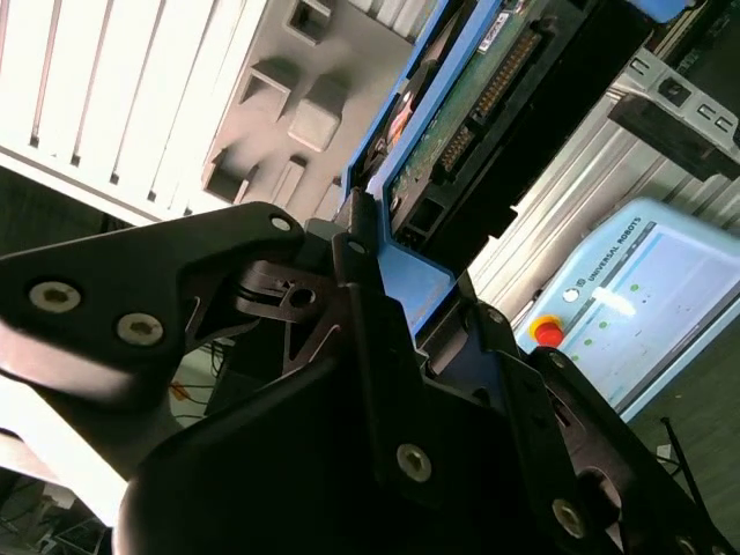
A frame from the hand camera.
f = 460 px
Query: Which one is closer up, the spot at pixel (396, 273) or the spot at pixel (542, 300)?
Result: The spot at pixel (396, 273)
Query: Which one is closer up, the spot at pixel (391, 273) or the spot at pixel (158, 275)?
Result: The spot at pixel (158, 275)
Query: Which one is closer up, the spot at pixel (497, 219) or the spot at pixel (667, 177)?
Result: The spot at pixel (497, 219)
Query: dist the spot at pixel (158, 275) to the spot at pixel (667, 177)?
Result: 52.6 cm
